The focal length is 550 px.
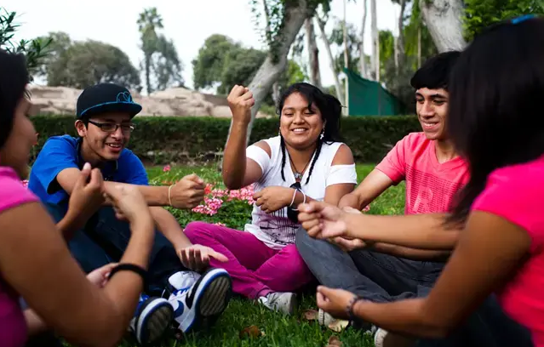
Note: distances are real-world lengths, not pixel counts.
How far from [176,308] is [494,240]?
175 cm

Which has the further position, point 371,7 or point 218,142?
point 371,7

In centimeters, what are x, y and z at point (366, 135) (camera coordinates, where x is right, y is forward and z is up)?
(267, 1547, 107)

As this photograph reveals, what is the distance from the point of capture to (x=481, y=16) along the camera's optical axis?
290 inches

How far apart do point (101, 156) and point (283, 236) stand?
1231 mm

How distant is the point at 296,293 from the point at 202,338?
0.83 m

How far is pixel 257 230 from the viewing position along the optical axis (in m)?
3.61

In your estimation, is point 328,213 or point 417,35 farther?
point 417,35

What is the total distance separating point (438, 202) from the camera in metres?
2.95

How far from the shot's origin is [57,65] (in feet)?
145

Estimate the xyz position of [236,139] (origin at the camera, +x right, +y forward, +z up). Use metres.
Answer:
(-0.21, 3.17, 0.20)

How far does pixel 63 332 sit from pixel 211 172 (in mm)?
7895

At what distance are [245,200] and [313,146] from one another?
2282 millimetres

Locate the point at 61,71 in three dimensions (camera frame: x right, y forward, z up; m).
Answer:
(-16.79, 43.97, 8.12)

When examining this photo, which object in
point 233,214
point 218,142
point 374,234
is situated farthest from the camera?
point 218,142

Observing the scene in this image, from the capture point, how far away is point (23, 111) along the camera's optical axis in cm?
158

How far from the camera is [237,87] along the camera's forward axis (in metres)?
3.14

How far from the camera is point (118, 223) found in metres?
2.95

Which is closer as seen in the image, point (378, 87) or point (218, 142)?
point (218, 142)

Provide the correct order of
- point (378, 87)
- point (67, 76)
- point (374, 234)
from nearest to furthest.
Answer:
point (374, 234) < point (378, 87) < point (67, 76)

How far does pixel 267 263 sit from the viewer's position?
334 cm

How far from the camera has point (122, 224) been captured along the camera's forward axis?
2.96m

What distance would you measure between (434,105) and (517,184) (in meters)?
1.73
